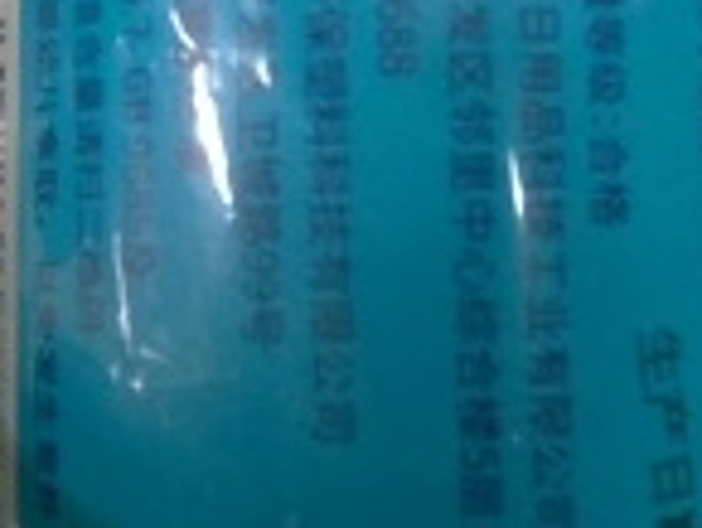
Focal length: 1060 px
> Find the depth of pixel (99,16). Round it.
about 2 inches
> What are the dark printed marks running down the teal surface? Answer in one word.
Text
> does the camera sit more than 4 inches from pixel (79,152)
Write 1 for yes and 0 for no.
0
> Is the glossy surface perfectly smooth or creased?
It looks creased in places, with bright streaks of glare along the wrinkles.
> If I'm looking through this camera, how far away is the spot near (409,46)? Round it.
about 2 inches
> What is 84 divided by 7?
84 divided by 7 is 12.
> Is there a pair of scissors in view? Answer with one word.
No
